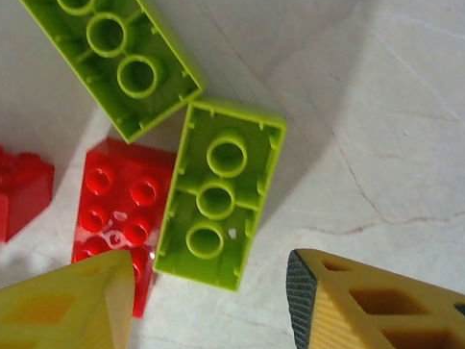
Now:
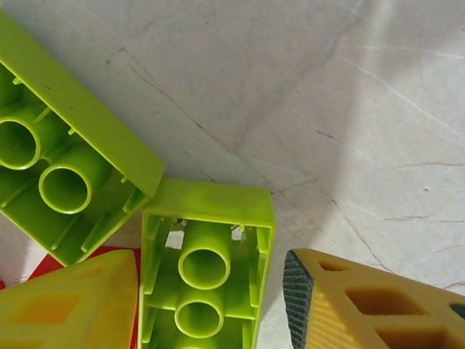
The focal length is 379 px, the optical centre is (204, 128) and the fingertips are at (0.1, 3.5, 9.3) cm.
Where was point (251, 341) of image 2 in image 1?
[252, 227]
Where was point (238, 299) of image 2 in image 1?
[247, 196]
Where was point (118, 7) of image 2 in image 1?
out of view
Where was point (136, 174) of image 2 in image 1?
[193, 72]
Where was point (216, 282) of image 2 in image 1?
[234, 170]
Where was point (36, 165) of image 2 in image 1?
[117, 56]
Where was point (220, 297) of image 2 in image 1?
[233, 188]
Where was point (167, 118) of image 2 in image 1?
[215, 46]
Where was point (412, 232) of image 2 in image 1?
[390, 168]
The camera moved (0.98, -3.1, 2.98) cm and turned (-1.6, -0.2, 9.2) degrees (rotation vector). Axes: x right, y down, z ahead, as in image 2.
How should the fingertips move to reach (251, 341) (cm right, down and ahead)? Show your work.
In image 1: (252, 227)
Lens distortion: small
With the camera's turn undone = (252, 227) rotated by (1.6, 0.2, -9.2) degrees = (267, 207)
Parallax in y = 207 − 341 = -134 px
Pixels from centre = 207 − 128 = 79 px
Depth = (focal length × move down − pixels from centre × move ahead) ÷ parallax = (379 × (-3.1) − 79 × 2.98) ÷ (-134) = (-1174.9 − 235.42) ÷ (-134) = -1410.32 ÷ (-134) = 10.5 cm
Right of the camera = (x − centre x) × depth ÷ focal length = (251 − 204) × 10.5 ÷ 379 = 1.3 cm
Down from the camera = (y − centre y) × depth ÷ focal length = (341 − 128) × 10.5 ÷ 379 = 5.9 cm
Offset = (right, down, depth) − fingertips = (1.3, 5.9, 10.5) − (0.1, 3.5, 9.3) = (1.2, 2.4, 1.2) cm
If I closed now, would that point be between the fingertips? no
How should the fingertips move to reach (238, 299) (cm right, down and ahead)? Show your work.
In image 1: (247, 196)
Lens distortion: small
With the camera's turn undone = (247, 196) rotated by (1.6, 0.2, -9.2) degrees = (258, 177)
Parallax in y = 177 − 299 = -122 px
Pixels from centre = 177 − 128 = 49 px
Depth = (focal length × move down − pixels from centre × move ahead) ÷ parallax = (379 × (-3.1) − 49 × 2.98) ÷ (-122) = (-1174.9 − 146.02) ÷ (-122) = -1320.92 ÷ (-122) = 10.8 cm
Right of the camera = (x − centre x) × depth ÷ focal length = (238 − 204) × 10.8 ÷ 379 = 1.0 cm
Down from the camera = (y − centre y) × depth ÷ focal length = (299 − 128) × 10.8 ÷ 379 = 4.9 cm
Offset = (right, down, depth) − fingertips = (1.0, 4.9, 10.8) − (0.1, 3.5, 9.3) = (0.9, 1.4, 1.5) cm
If I closed now, would that point be between the fingertips? no
